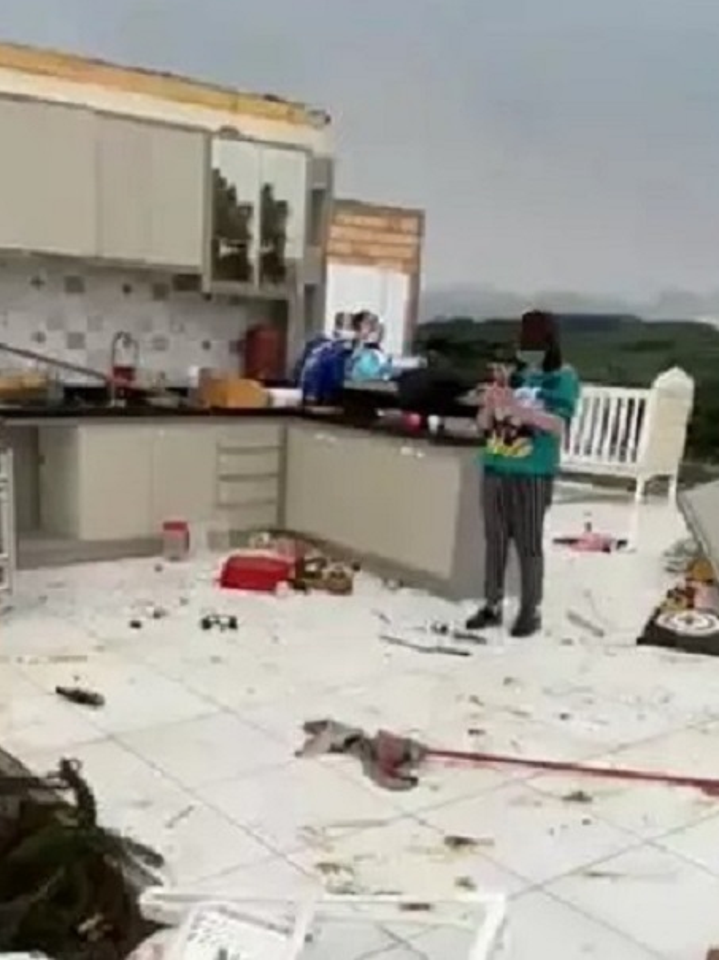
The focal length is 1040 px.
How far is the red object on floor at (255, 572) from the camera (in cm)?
478.5
